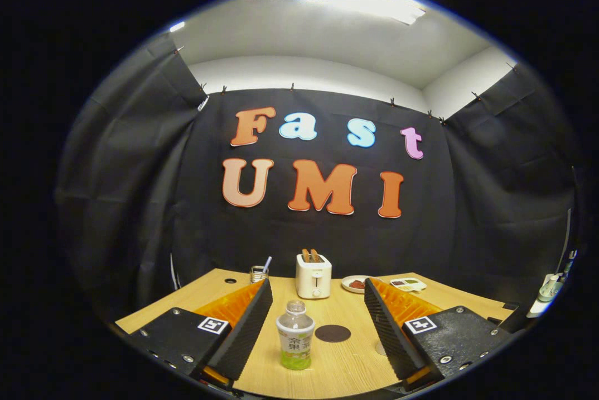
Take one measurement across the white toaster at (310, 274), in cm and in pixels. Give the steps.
True size ≈ 11.9 cm
Opposite edges: (296, 274), (331, 274)
Size in pixels = 331 - 296 = 35 px
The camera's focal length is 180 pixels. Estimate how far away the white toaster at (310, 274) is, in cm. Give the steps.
Depth = focal length × true size / size in pixels = 180 × 11.9 / 35 = 61.2 cm
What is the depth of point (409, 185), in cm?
102.0
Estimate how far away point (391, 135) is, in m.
1.05
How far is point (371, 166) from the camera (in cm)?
99.0
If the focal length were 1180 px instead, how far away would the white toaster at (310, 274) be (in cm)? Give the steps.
Depth = focal length × true size / size in pixels = 1180 × 11.9 / 35 = 401.2 cm
